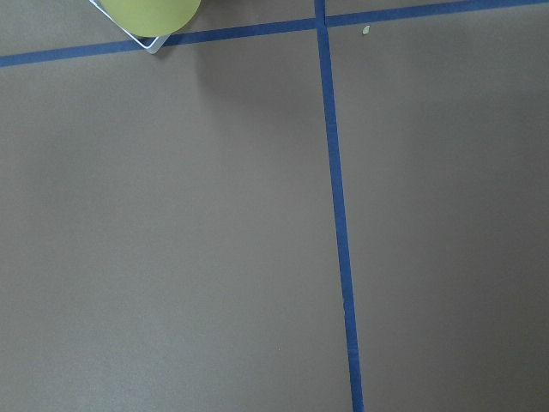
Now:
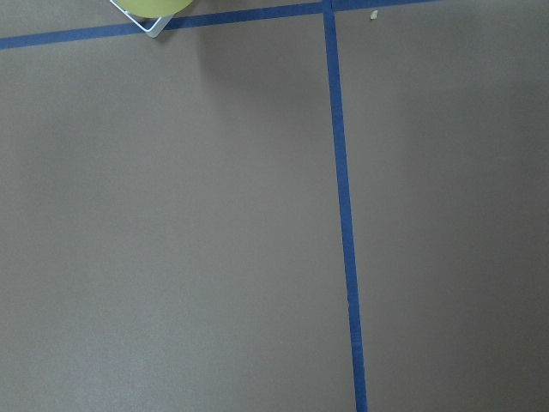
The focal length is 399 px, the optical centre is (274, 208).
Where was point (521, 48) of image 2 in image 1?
[510, 60]
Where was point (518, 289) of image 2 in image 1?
[511, 295]
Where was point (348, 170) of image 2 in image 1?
[343, 180]
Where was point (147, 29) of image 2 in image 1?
[147, 46]
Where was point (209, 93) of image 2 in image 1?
[207, 106]
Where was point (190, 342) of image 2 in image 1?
[189, 350]
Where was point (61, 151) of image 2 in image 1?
[63, 164]
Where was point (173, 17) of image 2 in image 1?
[172, 34]
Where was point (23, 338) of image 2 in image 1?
[27, 347]
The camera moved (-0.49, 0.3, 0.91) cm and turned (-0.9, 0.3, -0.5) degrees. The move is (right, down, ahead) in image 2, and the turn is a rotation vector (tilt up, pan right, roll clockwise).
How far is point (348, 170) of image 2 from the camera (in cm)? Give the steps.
Match in image 1: (343, 180)
Lens distortion: small
Without the rotation = (343, 180) rotated by (0.9, -0.3, 0.5) degrees = (341, 174)
Shift in x = 341 - 348 = -7 px, too small to triangulate
Estimated depth: about 35.6 cm
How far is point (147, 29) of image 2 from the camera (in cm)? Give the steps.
Match in image 1: (147, 46)
Lens distortion: small
Without the rotation = (147, 46) rotated by (0.9, -0.3, 0.5) degrees = (145, 37)
Shift in y = 37 - 29 = 8 px, too small to triangulate
Estimated depth: about 34.6 cm
